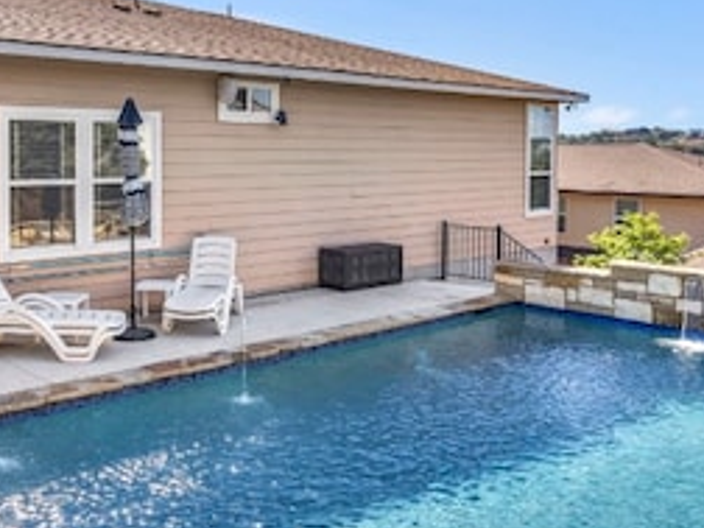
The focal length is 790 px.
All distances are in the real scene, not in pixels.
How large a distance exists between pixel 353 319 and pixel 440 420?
8.57 feet

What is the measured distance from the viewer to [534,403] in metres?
6.96

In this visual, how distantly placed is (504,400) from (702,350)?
122 inches

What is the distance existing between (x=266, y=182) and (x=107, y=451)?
17.1ft

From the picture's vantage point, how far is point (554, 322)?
33.2 ft

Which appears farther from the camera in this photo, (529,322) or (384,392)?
(529,322)

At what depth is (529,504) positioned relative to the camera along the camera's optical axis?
16.3ft

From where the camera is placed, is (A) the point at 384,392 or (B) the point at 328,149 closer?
(A) the point at 384,392

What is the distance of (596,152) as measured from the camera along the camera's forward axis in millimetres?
30934

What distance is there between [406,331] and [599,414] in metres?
2.65

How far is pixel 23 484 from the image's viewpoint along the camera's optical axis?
4.60 meters

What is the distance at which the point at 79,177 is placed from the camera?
25.7 ft

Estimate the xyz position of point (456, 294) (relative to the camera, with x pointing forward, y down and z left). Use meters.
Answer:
(10.64, 0.35, -1.25)

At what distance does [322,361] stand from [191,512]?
3.27 m

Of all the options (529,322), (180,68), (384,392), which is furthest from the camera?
(529,322)

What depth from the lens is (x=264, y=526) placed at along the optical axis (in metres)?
4.40

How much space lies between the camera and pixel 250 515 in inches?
178

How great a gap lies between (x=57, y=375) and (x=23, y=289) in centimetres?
175

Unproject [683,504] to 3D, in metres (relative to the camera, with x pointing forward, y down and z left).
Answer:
(5.18, 1.36, -1.85)

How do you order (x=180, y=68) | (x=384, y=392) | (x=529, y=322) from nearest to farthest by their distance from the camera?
1. (x=384, y=392)
2. (x=180, y=68)
3. (x=529, y=322)

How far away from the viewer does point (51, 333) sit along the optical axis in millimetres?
6477

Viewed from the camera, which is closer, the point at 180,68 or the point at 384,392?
the point at 384,392

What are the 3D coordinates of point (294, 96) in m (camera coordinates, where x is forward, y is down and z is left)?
(10.06, -2.19, 0.79)
